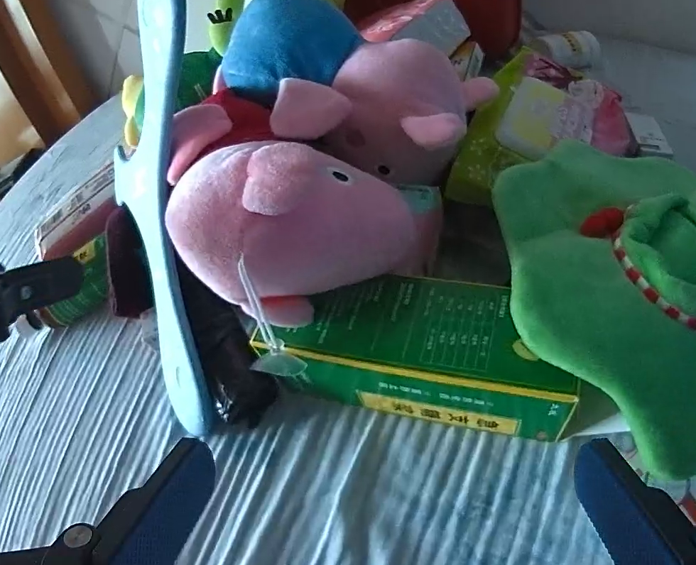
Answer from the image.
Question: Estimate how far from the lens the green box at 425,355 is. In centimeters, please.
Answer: 18.0

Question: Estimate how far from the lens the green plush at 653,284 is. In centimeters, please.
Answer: 15.8

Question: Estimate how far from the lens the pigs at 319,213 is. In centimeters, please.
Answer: 17.7

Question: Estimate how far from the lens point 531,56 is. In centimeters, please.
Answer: 30.1

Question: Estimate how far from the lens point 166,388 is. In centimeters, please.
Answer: 26.3

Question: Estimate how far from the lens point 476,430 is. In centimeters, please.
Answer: 20.1

